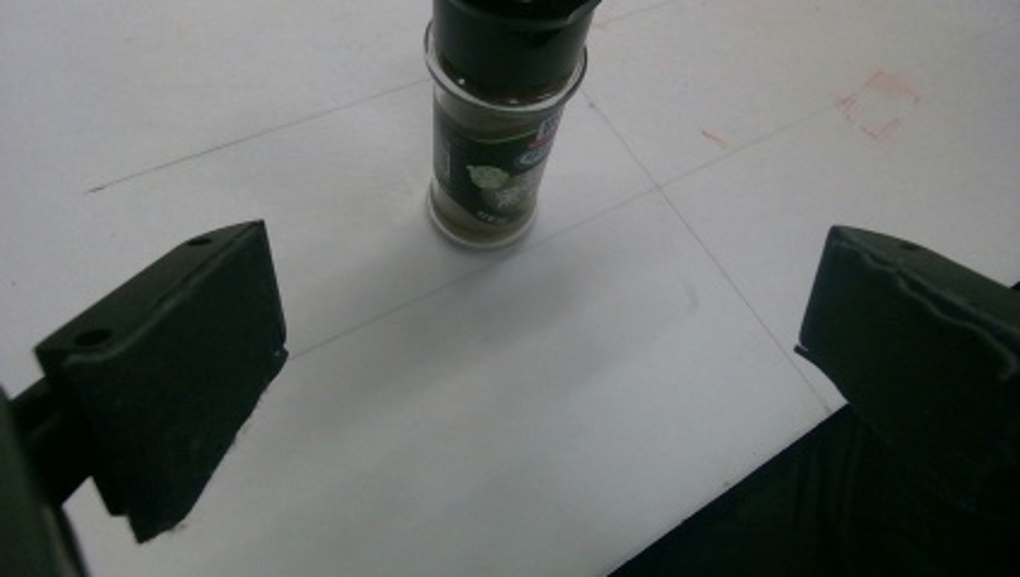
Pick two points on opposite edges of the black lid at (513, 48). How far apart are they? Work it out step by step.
Actual span ≈ 3.4 cm
Endpoints: (439, 48), (583, 48)
Span in the image = 583 − 439 = 144 px
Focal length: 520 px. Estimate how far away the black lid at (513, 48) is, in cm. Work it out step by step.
Distance = focal length × actual span ÷ span in the image = 520 × 3.4 ÷ 144 = 12.3 cm
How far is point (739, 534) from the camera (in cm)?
16.5
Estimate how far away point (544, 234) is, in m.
0.20
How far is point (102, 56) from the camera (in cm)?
21.3
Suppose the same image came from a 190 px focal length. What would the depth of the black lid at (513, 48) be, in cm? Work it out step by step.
Distance = focal length × actual span ÷ span in the image = 190 × 3.4 ÷ 144 = 4.5 cm
